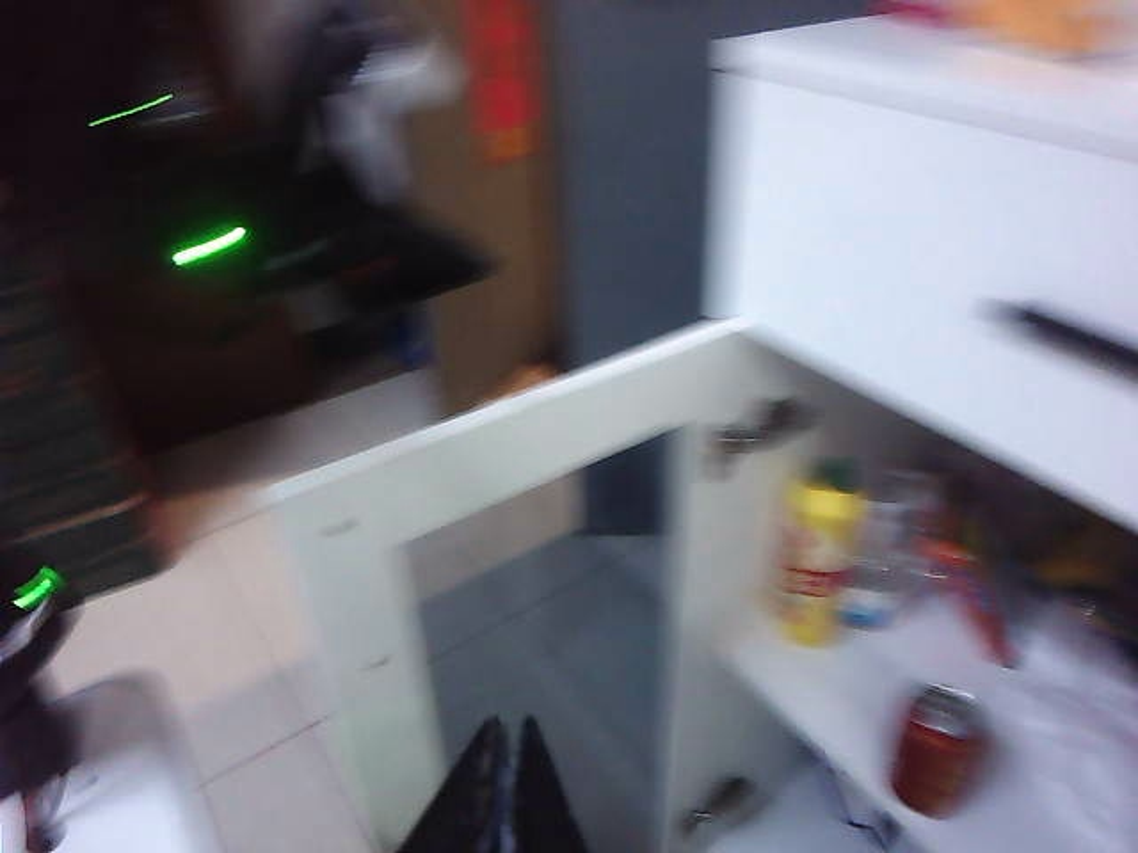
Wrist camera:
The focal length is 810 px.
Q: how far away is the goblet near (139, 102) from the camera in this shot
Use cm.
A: I don't see the goblet anywhere in the frame.
Q: need width of the can near (936, 747)
Use cm.
A: About 7.2 cm across.
Q: How far is the open door near (496, 452) from me, looking through this camera (cm)?
A: It's 55.1 cm away.
